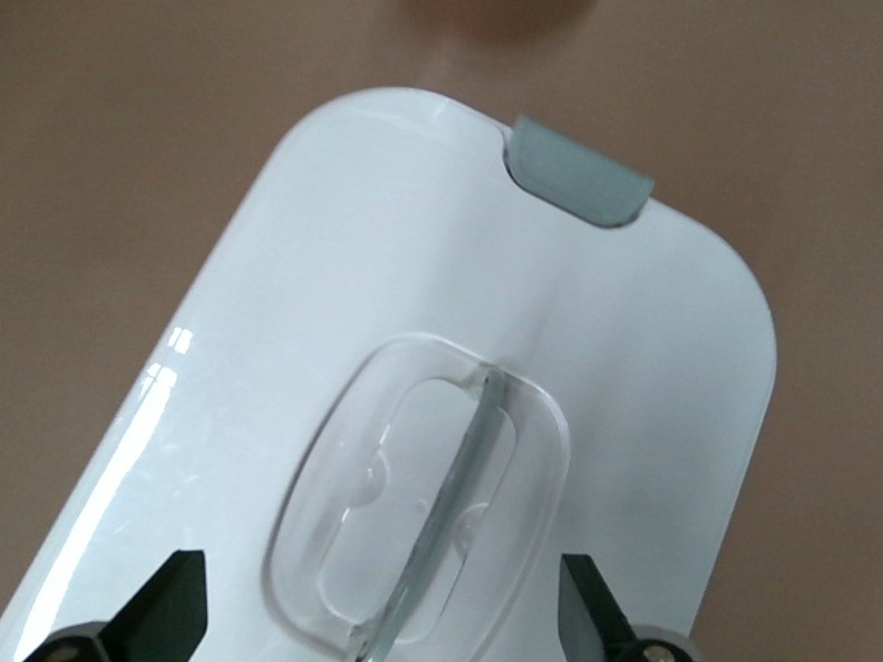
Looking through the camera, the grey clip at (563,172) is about 26 centimetres away.
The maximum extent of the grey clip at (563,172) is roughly 6 centimetres.
